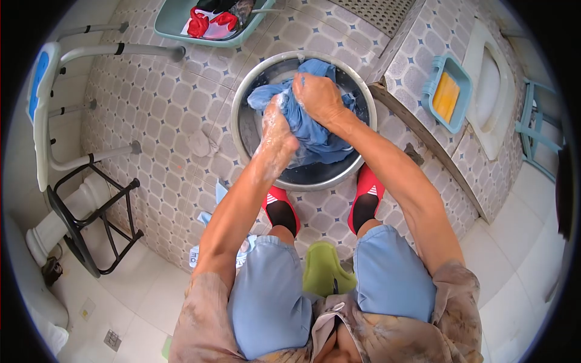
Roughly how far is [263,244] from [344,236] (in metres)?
0.410

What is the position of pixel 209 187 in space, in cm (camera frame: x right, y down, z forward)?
(-26.4, -1.6, 58.8)

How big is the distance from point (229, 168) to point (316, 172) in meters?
0.267

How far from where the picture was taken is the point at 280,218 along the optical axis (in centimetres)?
54.2

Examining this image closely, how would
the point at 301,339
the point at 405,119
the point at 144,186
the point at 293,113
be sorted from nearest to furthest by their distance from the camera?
the point at 301,339, the point at 293,113, the point at 405,119, the point at 144,186

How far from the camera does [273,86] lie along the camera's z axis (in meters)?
0.324

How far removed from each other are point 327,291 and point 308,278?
83mm

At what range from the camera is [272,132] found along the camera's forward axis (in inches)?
11.81

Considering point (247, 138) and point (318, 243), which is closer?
point (247, 138)

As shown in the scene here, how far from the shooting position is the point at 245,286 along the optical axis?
215 mm

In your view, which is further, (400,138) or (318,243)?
(318,243)

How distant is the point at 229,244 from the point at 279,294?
13.9 cm

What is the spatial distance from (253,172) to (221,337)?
249mm

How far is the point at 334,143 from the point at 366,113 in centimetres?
11.7

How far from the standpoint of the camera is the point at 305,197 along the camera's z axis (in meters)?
0.577

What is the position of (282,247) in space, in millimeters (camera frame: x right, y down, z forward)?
(-9, 105, 340)

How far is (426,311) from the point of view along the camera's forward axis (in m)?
0.126

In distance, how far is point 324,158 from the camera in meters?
0.431

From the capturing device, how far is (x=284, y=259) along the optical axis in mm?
296

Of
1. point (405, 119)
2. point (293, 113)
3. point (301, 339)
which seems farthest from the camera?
point (405, 119)

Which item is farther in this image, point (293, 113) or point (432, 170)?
point (432, 170)

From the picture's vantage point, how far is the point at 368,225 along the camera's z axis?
424 mm

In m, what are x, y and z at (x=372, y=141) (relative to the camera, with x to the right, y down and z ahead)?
(0.138, -0.082, 0.272)
